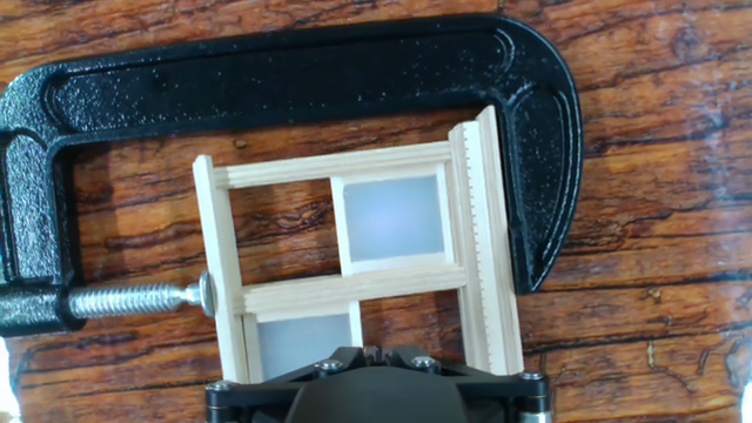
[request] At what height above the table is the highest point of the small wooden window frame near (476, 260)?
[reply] 23 mm
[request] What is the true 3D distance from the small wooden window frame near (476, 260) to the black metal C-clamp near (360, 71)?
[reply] 110 mm
